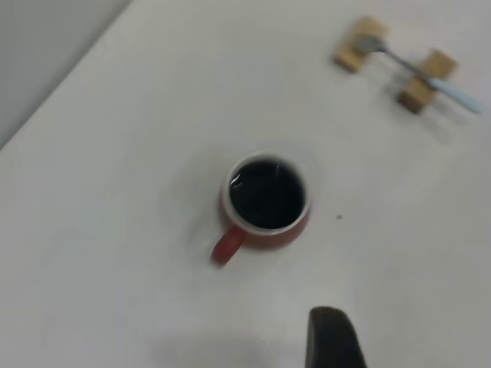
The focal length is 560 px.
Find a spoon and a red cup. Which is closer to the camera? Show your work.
Spoon: at (367, 44), depth ≈ 63.3 cm
Red cup: at (244, 231), depth ≈ 51.7 cm
Compare the depths: 51.7 < 63.3
Closer to the camera: red cup
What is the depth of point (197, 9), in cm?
66.5
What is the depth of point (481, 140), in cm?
62.2
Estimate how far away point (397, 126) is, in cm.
62.9
